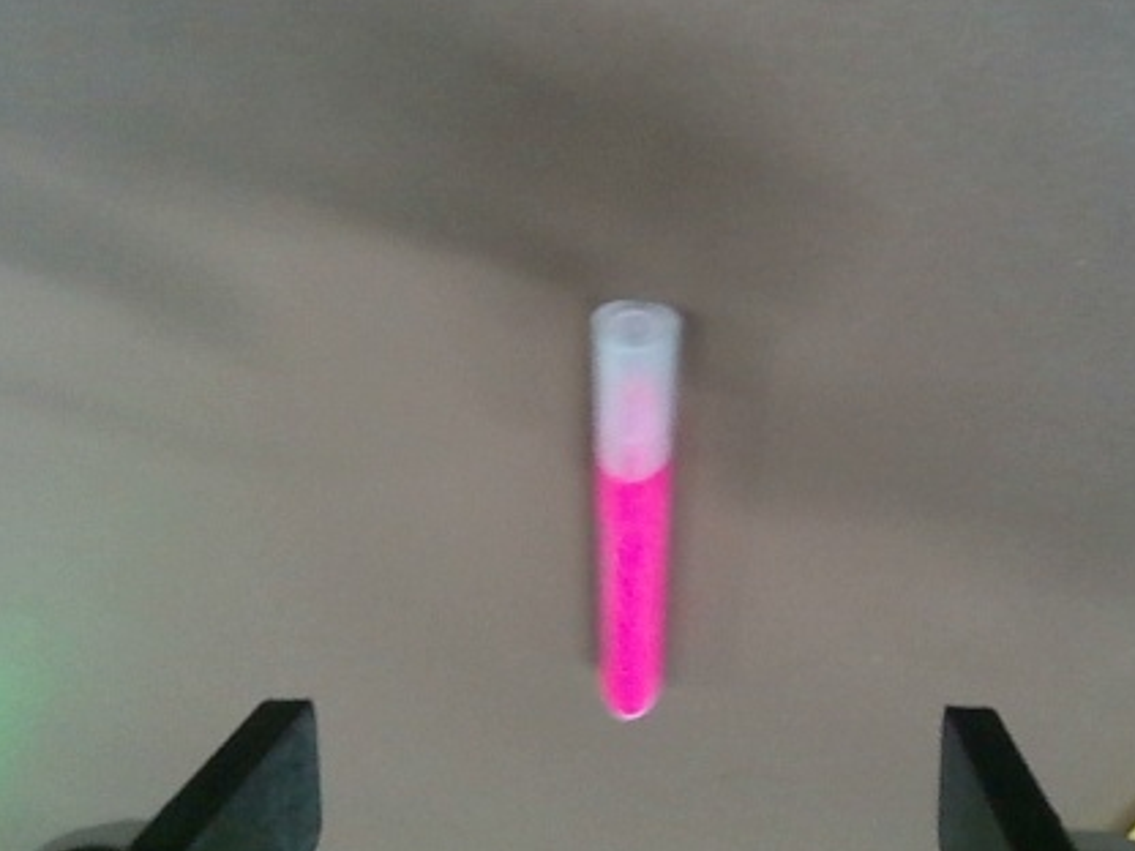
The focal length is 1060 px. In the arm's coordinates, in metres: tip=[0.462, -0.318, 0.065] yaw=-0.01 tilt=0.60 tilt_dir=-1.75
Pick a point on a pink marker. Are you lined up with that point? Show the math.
Pink marker: pixel (634, 538)
Spot straight below the gripper: (681, 458)
Error right in the picture ≈ -0.010 m
Error up in the picture ≈ -0.018 m
Picture right, in the arm's axes = (cos(yaw), sin(yaw)) = (cos(-0.01), sin(-0.01)) = (1.000, -0.010)
Picture up, in the arm's axes = (-sin(yaw), cos(yaw)) = (0.010, 1.000)
Move = error right × picture right + error up × picture up = -0.010 × (1.000, -0.010) + (-0.018) × (0.010, 1.000) = (-0.010, -0.018) m
New position = tip + move = (0.462, -0.318) + (-0.010, -0.018) = (0.452, -0.336) m
Distance to move = √((-0.010)² + (-0.018)²) = 0.021 m
Lined up (within 0.02 m)? 0.021 ≥ 0.02, so no
